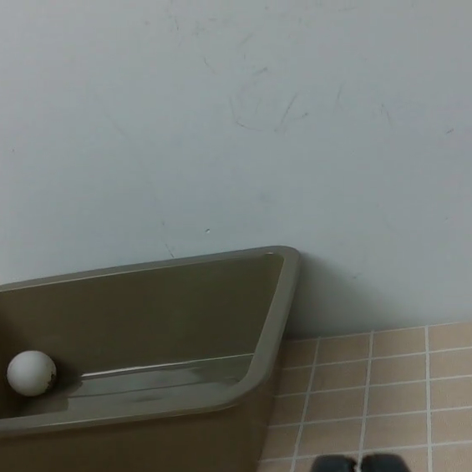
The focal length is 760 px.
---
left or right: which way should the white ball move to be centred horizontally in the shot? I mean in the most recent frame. right
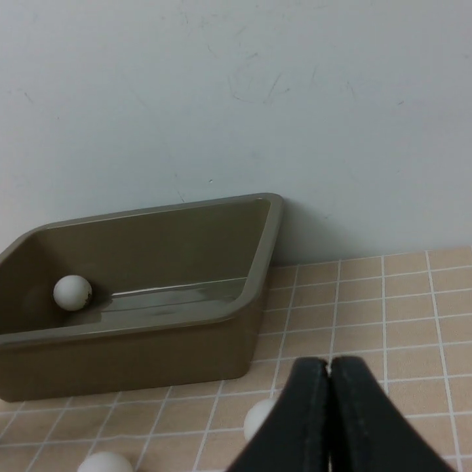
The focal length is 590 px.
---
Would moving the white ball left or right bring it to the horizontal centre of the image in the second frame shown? right
